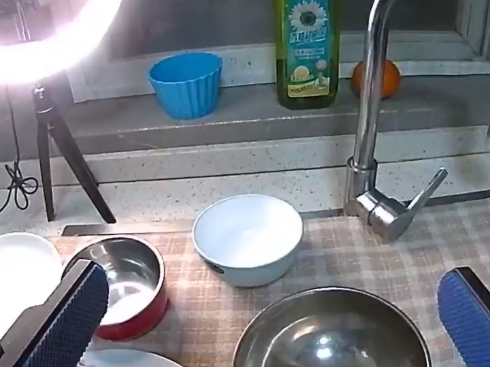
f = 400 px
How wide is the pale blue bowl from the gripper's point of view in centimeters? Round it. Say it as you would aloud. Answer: Ten centimetres
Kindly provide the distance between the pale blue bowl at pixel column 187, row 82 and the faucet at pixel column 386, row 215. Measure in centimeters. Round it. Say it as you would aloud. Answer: Thirty-one centimetres
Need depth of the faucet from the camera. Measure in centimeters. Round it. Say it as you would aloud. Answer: Forty-two centimetres
